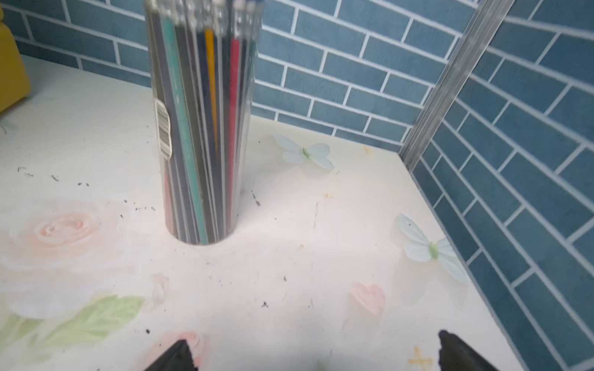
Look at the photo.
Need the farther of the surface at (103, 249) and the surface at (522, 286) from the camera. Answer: The surface at (522, 286).
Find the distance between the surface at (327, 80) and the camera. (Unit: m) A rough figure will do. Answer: Roughly 0.47 m.
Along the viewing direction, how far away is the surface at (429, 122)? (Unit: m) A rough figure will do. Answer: Roughly 0.51 m.
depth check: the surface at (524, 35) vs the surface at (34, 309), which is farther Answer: The surface at (524, 35).
